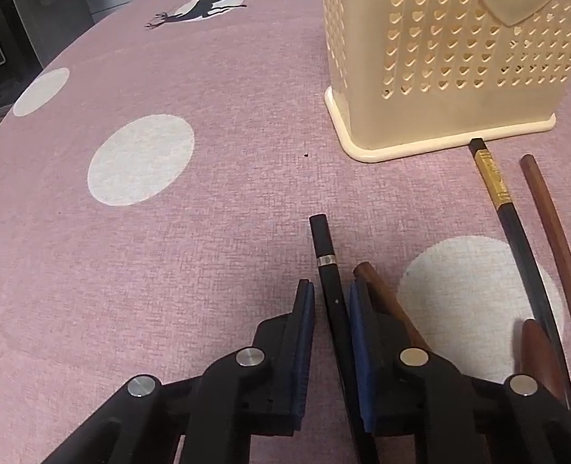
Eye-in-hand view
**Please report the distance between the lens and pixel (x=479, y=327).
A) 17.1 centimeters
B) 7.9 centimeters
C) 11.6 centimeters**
C)

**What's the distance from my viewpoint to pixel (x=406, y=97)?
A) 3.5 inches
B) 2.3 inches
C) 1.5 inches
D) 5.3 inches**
D)

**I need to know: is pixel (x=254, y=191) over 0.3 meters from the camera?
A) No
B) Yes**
A)

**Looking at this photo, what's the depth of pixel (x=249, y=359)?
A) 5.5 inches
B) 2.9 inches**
B)

